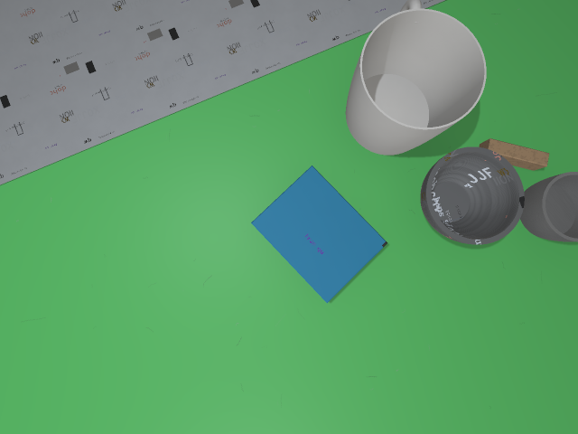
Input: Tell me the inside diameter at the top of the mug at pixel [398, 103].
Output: 9.3 cm
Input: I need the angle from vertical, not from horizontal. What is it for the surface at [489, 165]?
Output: 12 deg
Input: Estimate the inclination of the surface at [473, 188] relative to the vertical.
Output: 37 deg
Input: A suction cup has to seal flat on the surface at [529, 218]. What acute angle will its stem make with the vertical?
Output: 84 deg
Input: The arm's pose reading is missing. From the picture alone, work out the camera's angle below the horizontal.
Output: 85 deg
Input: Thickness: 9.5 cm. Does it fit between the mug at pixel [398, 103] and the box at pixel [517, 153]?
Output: no
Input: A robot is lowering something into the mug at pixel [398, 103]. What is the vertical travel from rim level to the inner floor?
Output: 8.0 cm
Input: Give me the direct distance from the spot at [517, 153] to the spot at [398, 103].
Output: 12.2 cm
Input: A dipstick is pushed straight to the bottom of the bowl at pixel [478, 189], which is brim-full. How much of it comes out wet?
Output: 4.2 cm
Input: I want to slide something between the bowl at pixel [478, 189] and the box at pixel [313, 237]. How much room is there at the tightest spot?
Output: 4.0 cm
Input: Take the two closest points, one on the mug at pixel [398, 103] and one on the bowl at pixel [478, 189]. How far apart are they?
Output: 1.8 cm
